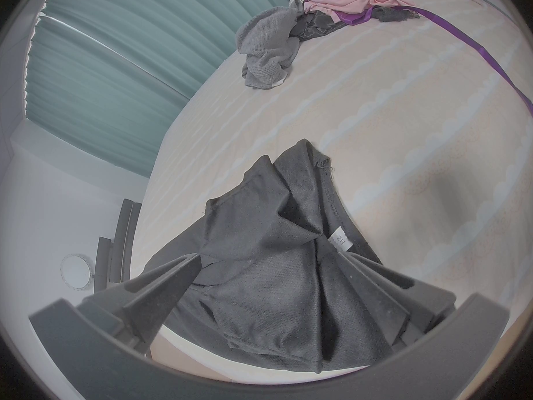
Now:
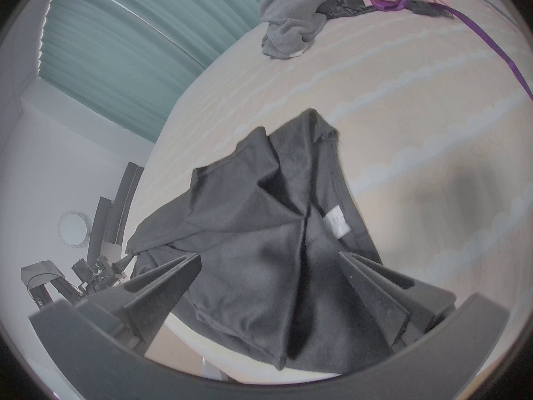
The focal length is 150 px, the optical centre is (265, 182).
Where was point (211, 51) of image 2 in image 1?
[192, 82]
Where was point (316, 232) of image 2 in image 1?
[325, 251]
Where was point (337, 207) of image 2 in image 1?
[339, 227]
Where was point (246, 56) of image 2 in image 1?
[229, 86]
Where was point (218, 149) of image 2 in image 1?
[219, 184]
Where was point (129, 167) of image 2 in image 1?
[125, 204]
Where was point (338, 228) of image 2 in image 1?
[343, 245]
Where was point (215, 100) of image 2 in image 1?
[206, 133]
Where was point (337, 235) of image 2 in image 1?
[343, 251]
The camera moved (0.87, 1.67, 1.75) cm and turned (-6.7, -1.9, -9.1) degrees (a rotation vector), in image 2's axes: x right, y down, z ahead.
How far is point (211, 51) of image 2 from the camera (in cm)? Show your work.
Match in image 1: (192, 82)
Lens distortion: too large to triangulate
Estimated depth ~ 109.2 cm
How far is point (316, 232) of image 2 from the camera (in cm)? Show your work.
Match in image 1: (325, 251)
Lens distortion: too large to triangulate
Estimated depth ~ 10.3 cm
